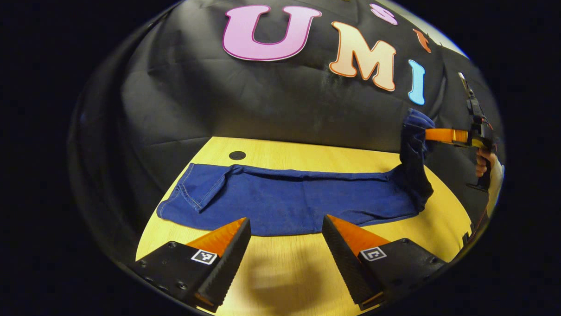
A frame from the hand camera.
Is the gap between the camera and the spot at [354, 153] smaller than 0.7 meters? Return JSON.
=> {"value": true}
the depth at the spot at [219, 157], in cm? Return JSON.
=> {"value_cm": 43.1}
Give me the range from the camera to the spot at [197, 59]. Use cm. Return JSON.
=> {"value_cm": 33.3}
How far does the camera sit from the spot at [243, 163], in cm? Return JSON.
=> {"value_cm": 41.9}
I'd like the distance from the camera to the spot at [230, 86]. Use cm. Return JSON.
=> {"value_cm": 42.3}
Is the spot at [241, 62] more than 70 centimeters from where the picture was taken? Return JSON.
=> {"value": false}
